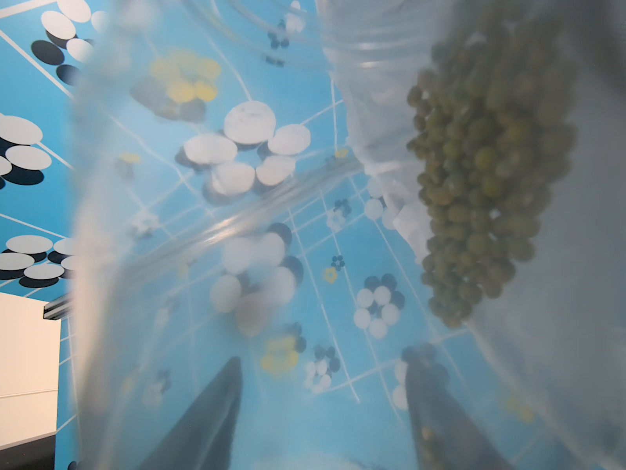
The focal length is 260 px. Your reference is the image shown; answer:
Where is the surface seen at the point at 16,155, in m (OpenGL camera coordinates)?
(-0.421, 0.106, -0.378)

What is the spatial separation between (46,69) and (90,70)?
47 mm

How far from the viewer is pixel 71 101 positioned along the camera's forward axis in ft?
1.144

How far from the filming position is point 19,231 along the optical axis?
0.479 m

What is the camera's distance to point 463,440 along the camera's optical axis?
2.43 inches

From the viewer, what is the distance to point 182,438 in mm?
65

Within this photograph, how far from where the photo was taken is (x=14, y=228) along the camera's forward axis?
47.0 centimetres

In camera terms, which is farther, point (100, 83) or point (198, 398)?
point (100, 83)

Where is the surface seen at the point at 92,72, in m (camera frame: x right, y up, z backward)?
(-0.277, 0.191, -0.327)

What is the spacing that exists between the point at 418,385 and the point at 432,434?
1.2cm

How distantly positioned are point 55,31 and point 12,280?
521 mm

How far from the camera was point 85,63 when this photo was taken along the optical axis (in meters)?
0.325

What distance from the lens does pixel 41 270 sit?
0.574 meters

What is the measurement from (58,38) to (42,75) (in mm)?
51

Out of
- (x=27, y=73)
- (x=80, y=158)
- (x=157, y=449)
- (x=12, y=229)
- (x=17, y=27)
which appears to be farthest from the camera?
(x=12, y=229)

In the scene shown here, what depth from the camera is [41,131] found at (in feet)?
1.200

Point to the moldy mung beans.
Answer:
(479,162)

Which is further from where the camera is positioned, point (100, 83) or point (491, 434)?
point (100, 83)
